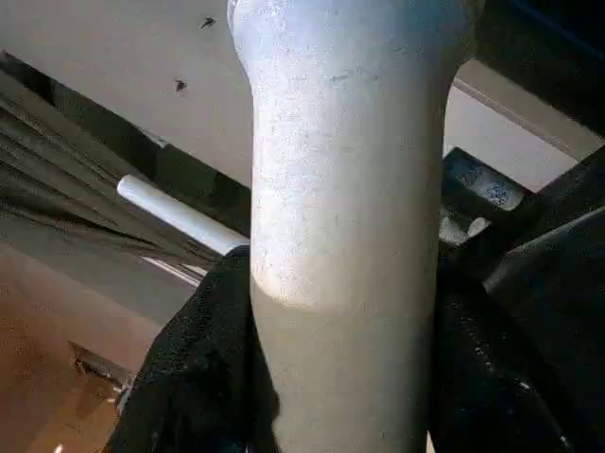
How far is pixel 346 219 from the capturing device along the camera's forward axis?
7.1cm

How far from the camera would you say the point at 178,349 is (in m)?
0.065

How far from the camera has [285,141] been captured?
0.241 ft

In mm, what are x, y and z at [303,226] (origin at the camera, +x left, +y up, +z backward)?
(0, 1, -72)

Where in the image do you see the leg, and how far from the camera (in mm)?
(345, 189), 71 mm

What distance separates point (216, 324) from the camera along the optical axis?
0.233 feet

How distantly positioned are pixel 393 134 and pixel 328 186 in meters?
0.016

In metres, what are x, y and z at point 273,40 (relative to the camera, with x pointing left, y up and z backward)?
(0.006, 0.038, -0.074)

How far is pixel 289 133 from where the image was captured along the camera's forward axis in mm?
73

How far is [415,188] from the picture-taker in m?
0.075

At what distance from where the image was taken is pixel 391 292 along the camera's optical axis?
7.3 cm

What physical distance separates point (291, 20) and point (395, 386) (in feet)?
0.245

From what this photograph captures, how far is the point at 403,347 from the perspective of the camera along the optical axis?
0.074 m

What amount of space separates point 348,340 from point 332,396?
0.012m
